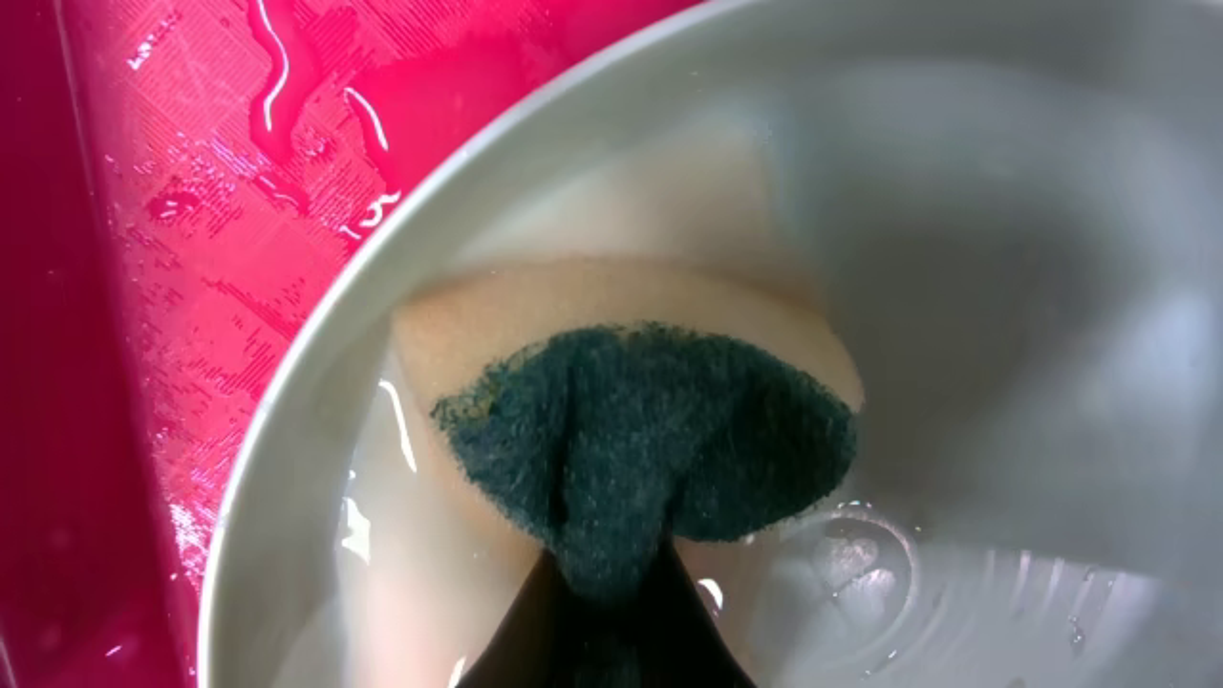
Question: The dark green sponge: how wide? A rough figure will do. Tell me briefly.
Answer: That'd be about 4 centimetres.

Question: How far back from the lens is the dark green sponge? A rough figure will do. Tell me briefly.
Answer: Approximately 8 centimetres.

